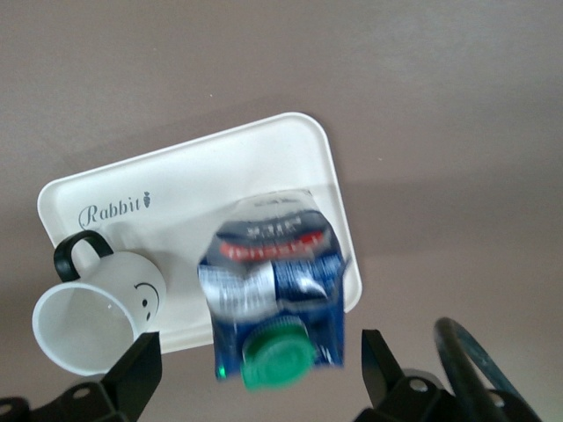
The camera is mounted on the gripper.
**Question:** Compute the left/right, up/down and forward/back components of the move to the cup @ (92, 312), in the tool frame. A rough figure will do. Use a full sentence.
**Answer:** Using the gripper's own axes, the move from the fingertips to the cup @ (92, 312) is 0.19 meters to the left, 0.07 meters down and 0.19 meters forward.

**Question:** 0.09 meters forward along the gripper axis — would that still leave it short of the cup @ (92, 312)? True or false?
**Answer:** True

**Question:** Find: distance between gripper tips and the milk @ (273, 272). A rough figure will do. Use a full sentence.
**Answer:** The milk @ (273, 272) lies roughly 0.03 meters from the fingertips.

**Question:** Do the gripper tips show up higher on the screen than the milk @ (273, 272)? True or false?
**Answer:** False.

